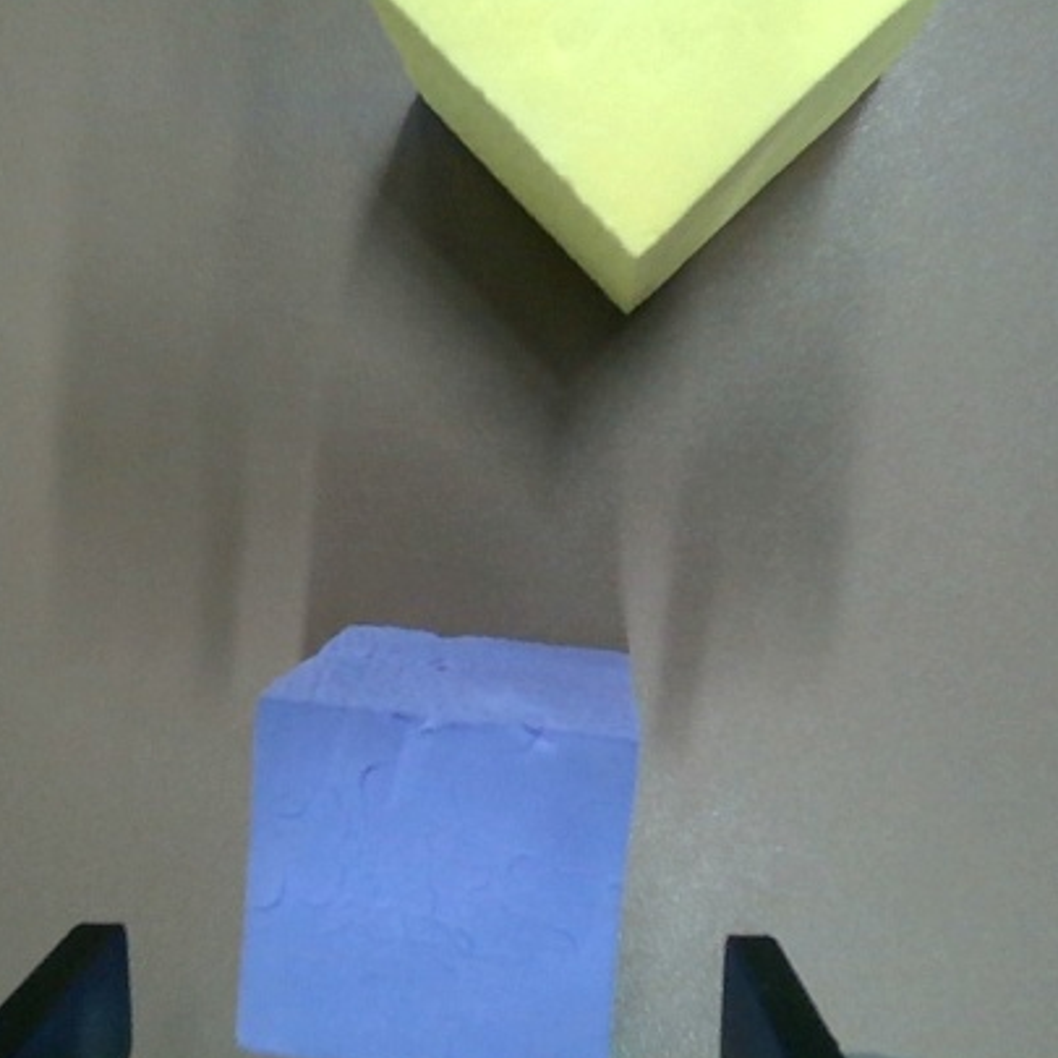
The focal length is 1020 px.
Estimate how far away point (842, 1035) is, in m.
0.211
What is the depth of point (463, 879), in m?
0.153
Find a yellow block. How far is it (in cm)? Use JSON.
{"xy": [630, 97], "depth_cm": 13.4}
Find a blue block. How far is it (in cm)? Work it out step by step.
Position in the image: (440, 782)
Edge pixels: (252, 841), (622, 877)
Size in the image = sqrt((622 - 252)**2 + (877 - 841)**2) = 372 px
Actual size ~ 5.6 cm
Depth = focal length * actual size / size in the image = 1020 * 5.6 / 372 = 15.4 cm
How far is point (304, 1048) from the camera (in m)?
0.160
